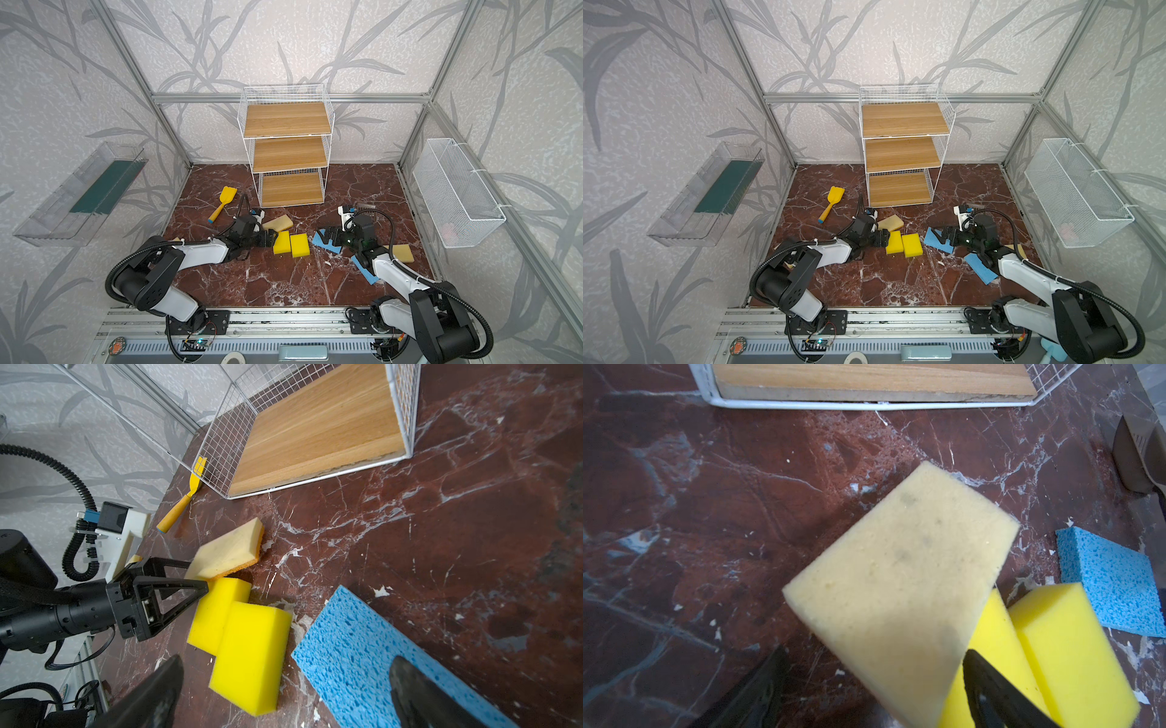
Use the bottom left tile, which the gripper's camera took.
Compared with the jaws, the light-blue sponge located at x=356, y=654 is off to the right.
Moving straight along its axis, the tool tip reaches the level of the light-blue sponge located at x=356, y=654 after 43 millimeters.
